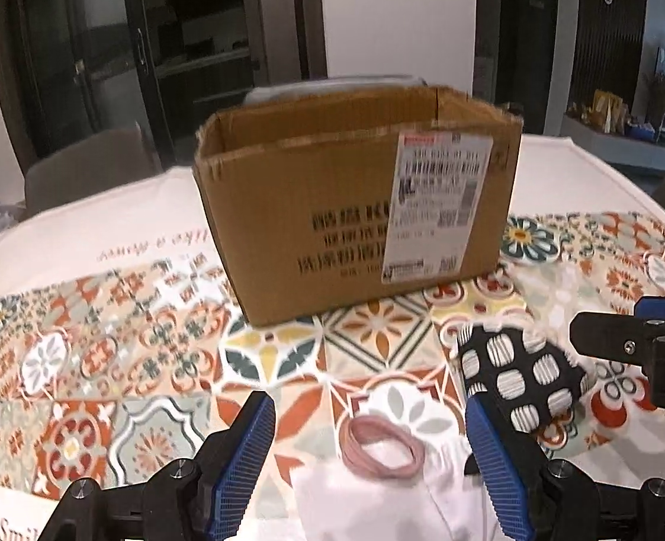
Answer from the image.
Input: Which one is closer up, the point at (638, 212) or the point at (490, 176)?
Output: point at (490, 176)
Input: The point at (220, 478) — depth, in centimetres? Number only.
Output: 7.3
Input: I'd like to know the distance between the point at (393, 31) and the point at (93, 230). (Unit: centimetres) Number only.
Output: 119.5
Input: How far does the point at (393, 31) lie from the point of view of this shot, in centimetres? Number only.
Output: 113.3
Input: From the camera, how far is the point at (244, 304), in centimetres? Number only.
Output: 27.8
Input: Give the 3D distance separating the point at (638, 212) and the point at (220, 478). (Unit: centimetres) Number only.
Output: 59.4
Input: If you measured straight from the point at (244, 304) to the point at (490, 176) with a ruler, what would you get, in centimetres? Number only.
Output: 21.1
